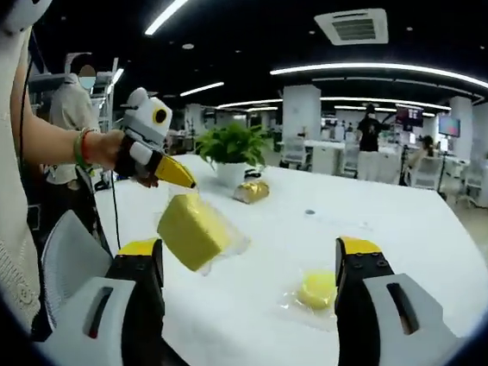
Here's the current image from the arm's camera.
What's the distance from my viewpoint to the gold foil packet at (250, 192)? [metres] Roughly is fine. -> ~0.72 metres.
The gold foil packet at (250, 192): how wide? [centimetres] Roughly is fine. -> ~8 centimetres.
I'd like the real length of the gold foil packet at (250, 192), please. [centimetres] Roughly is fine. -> ~16 centimetres.
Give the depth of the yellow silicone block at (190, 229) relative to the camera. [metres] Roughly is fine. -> ~0.19 metres.
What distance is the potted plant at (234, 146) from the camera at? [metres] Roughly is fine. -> ~0.84 metres.
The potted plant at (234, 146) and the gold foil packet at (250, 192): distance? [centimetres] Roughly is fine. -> ~24 centimetres.
